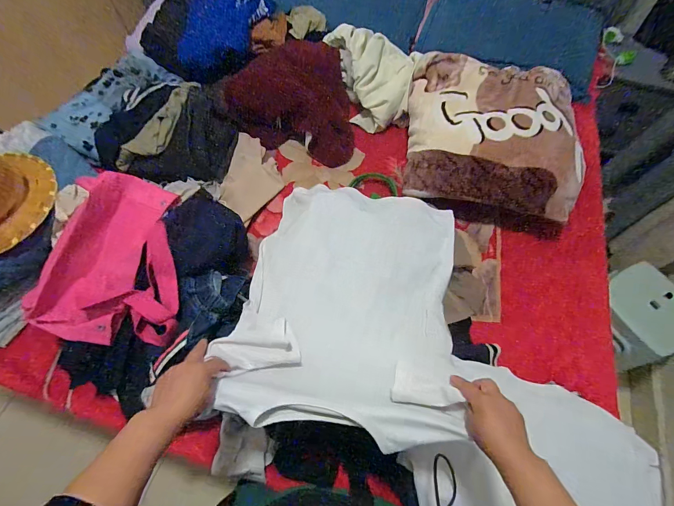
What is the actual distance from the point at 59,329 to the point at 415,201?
805 mm

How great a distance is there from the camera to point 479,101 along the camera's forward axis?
89.2 cm

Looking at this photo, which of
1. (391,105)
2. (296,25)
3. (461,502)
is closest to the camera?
(461,502)

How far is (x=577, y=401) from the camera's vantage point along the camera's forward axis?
685 mm

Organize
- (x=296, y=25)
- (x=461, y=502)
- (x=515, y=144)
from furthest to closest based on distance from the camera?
(x=296, y=25)
(x=515, y=144)
(x=461, y=502)

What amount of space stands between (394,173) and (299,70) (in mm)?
512

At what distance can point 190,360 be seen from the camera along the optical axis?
0.454 metres

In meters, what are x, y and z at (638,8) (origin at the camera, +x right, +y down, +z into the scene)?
(1.212, -0.981, 1.312)

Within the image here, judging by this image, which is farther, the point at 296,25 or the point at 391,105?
the point at 296,25

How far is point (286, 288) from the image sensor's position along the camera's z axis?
26.65 inches

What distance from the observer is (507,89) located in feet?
2.947

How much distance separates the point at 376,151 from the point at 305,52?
0.470 metres

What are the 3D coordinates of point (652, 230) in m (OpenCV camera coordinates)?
(1.116, -0.079, 1.155)

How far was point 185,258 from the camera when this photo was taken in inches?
26.57

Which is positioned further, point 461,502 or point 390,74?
point 390,74

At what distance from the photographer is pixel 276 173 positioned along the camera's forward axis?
101.8 cm

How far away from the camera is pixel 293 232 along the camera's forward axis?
2.443 ft

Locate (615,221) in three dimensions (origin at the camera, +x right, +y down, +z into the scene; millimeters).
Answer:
(1097, -124, 1287)

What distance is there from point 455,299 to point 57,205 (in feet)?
3.087

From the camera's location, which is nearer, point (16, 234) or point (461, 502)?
point (461, 502)

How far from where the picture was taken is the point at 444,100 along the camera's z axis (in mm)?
918

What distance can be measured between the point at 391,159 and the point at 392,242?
44.4 cm

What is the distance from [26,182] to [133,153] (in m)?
0.239
